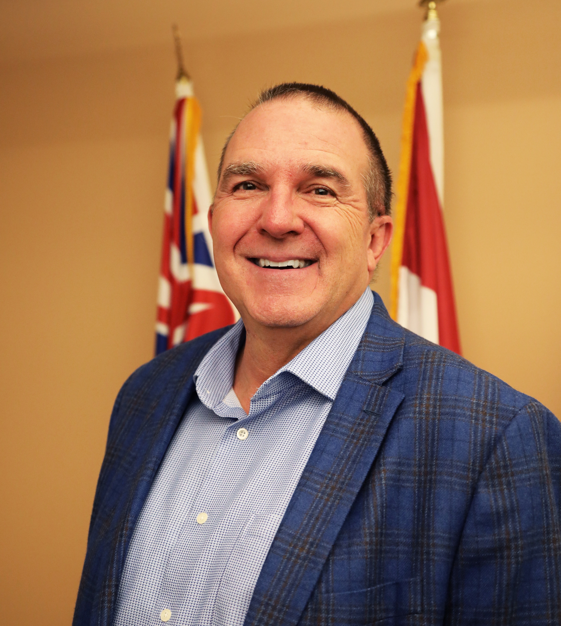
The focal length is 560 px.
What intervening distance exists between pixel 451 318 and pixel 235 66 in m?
1.51

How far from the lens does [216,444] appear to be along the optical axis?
107 cm

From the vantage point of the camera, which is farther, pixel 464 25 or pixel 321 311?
pixel 464 25

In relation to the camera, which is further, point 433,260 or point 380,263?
point 380,263

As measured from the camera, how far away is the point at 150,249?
268 cm

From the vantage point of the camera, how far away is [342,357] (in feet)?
3.51

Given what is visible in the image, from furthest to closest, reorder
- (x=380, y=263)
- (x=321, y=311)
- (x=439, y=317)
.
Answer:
(x=380, y=263) → (x=439, y=317) → (x=321, y=311)

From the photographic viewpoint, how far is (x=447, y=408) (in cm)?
92

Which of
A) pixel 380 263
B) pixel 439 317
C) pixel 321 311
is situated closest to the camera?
pixel 321 311

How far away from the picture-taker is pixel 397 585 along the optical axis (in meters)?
0.86

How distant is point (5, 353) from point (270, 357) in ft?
6.95

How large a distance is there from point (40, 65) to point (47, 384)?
62.4 inches

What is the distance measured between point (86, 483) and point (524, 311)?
210 cm

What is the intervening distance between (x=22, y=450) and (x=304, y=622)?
2335 millimetres

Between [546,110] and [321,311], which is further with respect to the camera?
[546,110]

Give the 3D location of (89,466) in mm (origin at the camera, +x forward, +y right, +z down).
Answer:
(2672, -905, 724)

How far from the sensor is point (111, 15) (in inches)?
101

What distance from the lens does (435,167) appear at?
2107 millimetres

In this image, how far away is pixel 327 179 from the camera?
3.59ft

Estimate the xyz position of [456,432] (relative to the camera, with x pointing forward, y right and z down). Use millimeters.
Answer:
(896, 279, 190)

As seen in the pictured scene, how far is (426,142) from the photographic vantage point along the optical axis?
2.10 meters

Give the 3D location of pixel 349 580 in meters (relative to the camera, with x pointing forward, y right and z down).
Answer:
(0.84, 0.10, 0.40)

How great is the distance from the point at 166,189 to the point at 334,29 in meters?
1.01
